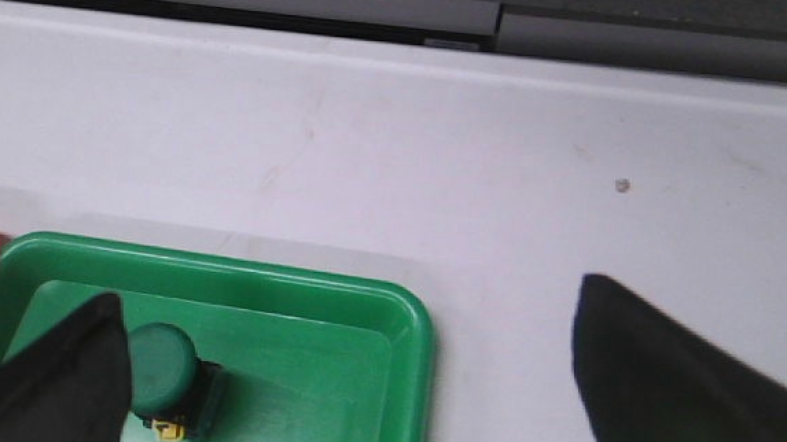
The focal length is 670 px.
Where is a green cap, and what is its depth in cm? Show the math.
Location: (162, 350)
Edges: (160, 322), (166, 407)
Span in pixels = sqrt((166 - 160)^2 + (407 - 322)^2) = 85 px
Real span: about 3.6 cm
Depth = focal length * real span / span in pixels = 670 * 3.6 / 85 = 28.4 cm
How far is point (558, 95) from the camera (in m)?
0.457
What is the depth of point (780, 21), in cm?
39.6
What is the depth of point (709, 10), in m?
0.399
